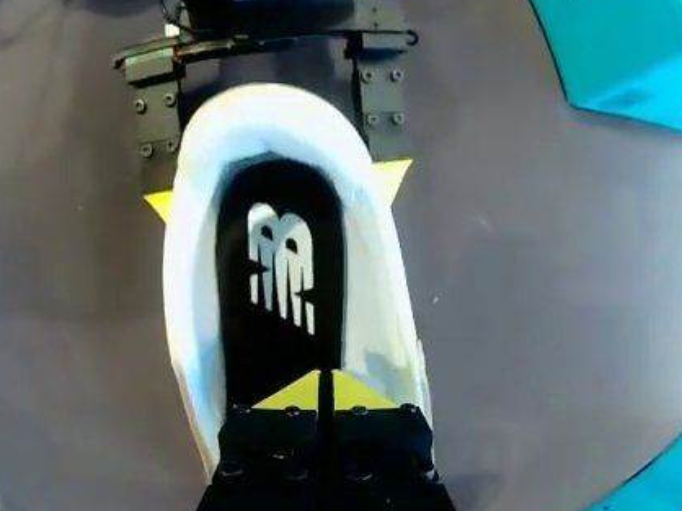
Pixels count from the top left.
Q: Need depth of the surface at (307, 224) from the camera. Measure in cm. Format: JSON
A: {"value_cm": 15.2}
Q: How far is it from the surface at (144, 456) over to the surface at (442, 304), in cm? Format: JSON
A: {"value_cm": 23.3}
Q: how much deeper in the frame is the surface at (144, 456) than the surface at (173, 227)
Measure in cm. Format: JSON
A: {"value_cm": 8.4}
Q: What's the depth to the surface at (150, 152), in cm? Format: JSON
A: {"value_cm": 12.4}
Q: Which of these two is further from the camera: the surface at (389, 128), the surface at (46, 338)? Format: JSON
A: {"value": "surface at (46, 338)"}
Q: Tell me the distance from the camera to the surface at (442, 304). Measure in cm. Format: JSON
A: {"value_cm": 20.3}
